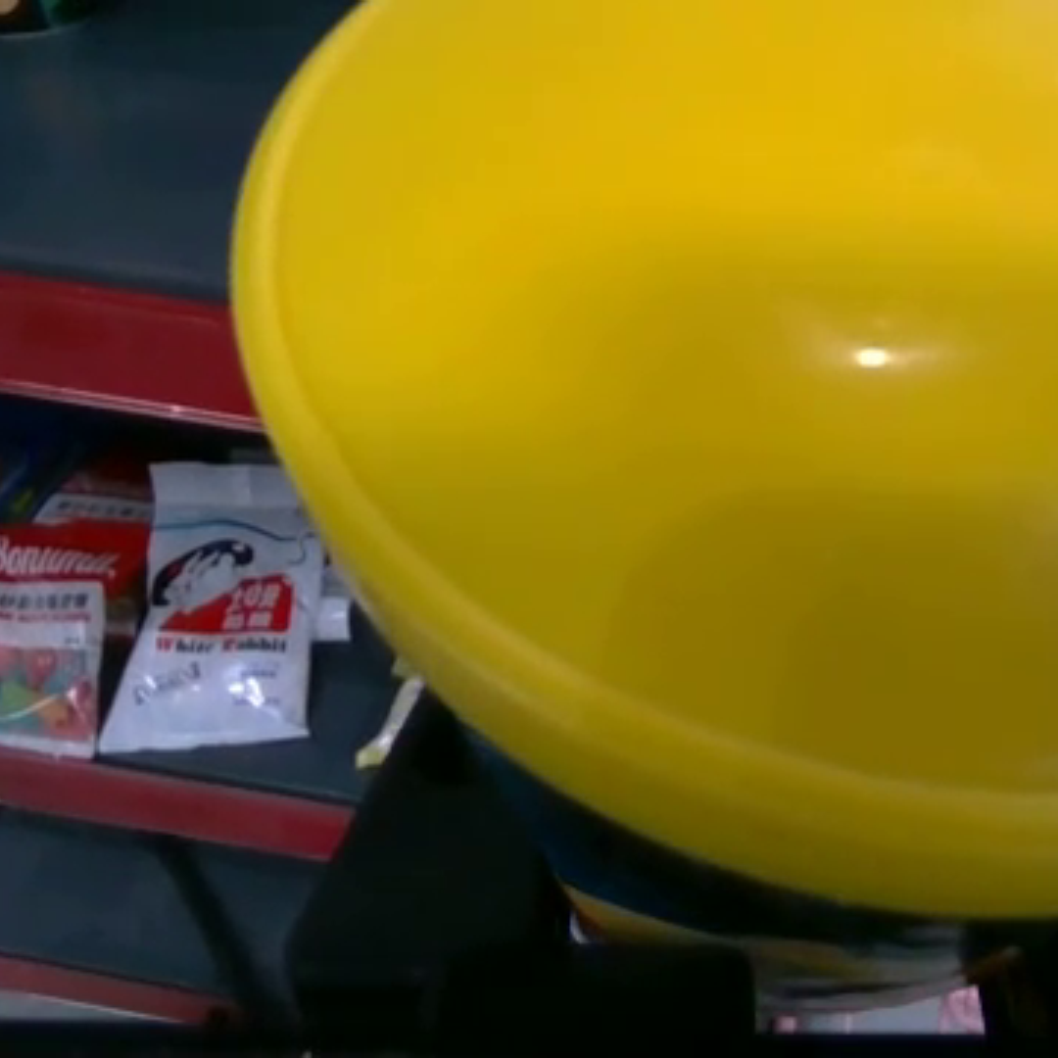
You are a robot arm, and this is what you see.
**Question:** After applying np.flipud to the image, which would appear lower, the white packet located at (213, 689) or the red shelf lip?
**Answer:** the red shelf lip

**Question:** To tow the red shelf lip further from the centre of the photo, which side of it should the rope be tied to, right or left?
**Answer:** left

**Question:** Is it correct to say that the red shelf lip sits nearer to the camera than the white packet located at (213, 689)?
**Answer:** yes

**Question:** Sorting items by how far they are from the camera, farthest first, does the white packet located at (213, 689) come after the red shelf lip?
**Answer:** no

